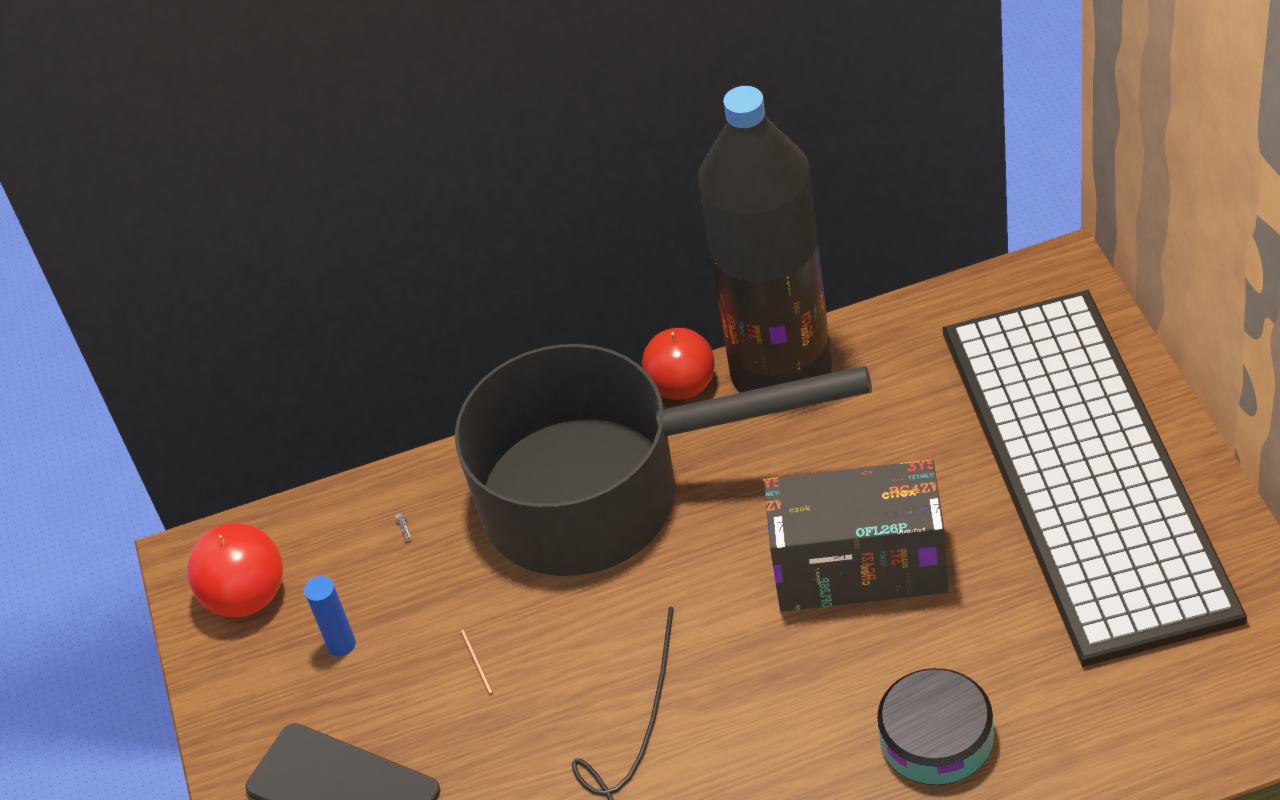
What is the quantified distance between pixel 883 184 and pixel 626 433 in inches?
18.31

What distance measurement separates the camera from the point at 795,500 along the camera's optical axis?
1834 mm

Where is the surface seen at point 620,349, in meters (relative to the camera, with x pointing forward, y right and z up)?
(2.373, -0.020, 0.051)

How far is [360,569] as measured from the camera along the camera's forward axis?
6.421ft

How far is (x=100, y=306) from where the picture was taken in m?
2.126

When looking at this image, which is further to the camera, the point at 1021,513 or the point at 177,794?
the point at 177,794

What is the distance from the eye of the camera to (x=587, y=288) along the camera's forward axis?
2297mm

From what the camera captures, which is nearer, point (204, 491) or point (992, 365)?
point (992, 365)

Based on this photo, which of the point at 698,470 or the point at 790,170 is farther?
the point at 698,470

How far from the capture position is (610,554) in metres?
1.911

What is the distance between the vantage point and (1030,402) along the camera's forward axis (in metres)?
1.953

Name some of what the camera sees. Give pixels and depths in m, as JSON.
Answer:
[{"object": "box", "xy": [856, 535], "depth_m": 1.804}]

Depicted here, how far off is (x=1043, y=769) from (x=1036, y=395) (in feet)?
1.144

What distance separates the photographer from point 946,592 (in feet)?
6.103

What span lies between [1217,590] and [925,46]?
2.102 ft

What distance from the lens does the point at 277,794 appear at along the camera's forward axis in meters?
1.816

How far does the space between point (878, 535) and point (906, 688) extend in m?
0.118

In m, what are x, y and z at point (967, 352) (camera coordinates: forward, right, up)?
(1.997, 0.276, 0.040)
